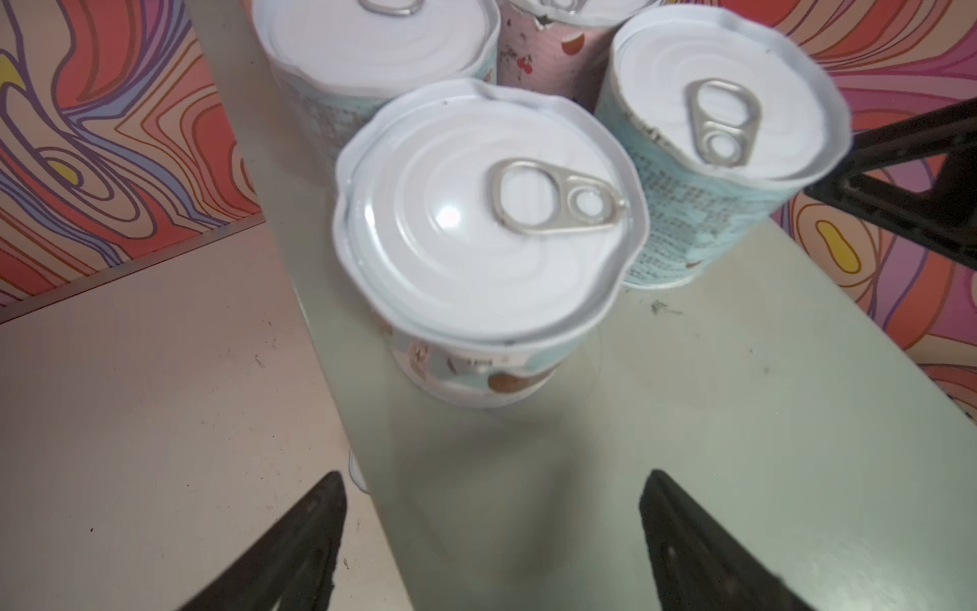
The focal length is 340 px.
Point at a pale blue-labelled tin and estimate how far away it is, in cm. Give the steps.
Location: (707, 204)
Edge pixels: (614, 39), (760, 221)
Size in pixels = √((760 − 614)² + (221 − 39)²) = 233 px
True size ≈ 7.1 cm
Depth = focal length × true size ÷ size in pixels = 340 × 7.1 ÷ 233 = 10.4 cm
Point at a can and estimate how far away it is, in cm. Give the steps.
Location: (490, 221)
Edge pixels: (372, 120), (587, 331)
Size in pixels = √((587 − 372)² + (331 − 120)²) = 301 px
True size ≈ 7.3 cm
Depth = focal length × true size ÷ size in pixels = 340 × 7.3 ÷ 301 = 8.2 cm
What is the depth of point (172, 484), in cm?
39.9
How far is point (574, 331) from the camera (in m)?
0.07
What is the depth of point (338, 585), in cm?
37.4
